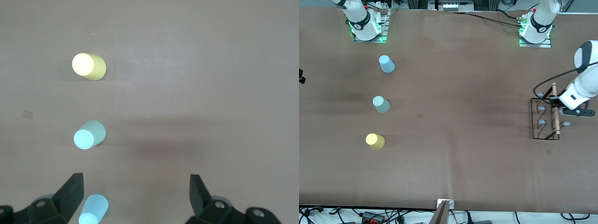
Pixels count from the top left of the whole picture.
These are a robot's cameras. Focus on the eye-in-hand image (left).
> Set the gripper width for the mint cup at (89,134): how wide is it? No need to be exact.
0.07m
> Give me the depth of the mint cup at (89,134). No need to be exact.
0.48m
> What's the overall length of the mint cup at (89,134)? No need to be exact.
0.10m
> Range to the yellow cup at (89,66)? No need to be exact.
0.44m
